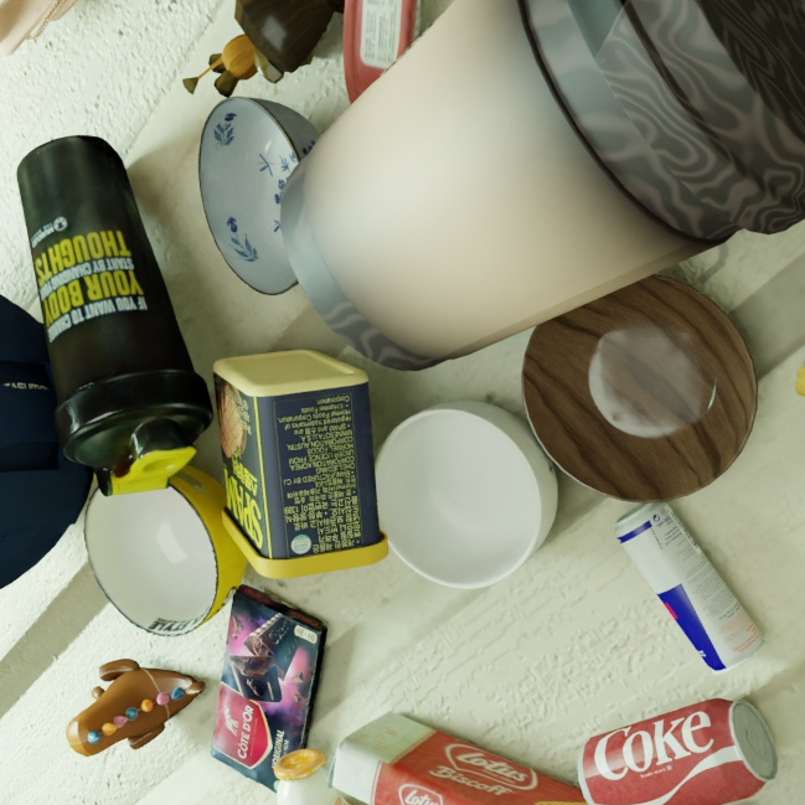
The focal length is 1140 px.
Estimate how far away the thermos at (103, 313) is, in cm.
70.8
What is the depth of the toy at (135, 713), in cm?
83.2
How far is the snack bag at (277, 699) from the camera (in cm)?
80.6
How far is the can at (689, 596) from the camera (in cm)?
60.2
